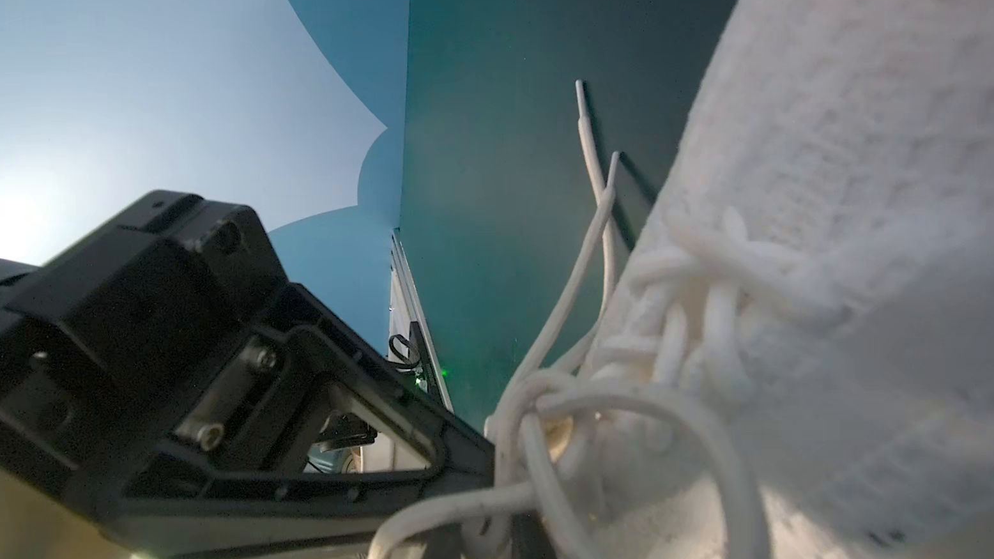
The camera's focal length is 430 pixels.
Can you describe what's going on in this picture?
A black gripper part is close to a white knitted shoe, right by its white laces. The laces are looped together in front, with two loose ends sticking out over a dark green surface. A blue and pale area fills the upper left of the view.
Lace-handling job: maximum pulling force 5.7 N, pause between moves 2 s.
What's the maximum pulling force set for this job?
5.7 N
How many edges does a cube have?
Twelve edges
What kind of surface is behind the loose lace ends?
It's a plain, dark green surface.
Check whether the shoe near (892,262) sits less than 0.06 m away from the jaw tips.
No.
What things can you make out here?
I can see a white shoe with laces, a black gripper part with metal screws, and a dark green surface.
